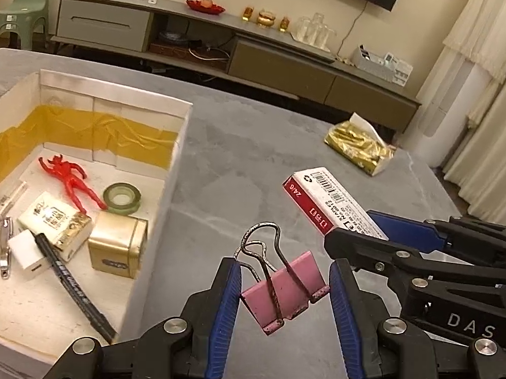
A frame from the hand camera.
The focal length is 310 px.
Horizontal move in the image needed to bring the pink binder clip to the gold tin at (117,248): left.
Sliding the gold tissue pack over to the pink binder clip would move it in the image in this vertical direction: down.
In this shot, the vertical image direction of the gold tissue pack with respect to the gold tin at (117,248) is up.
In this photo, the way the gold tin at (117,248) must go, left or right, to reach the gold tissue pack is right.
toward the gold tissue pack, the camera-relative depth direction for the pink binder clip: farther
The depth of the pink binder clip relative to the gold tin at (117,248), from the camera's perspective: closer.
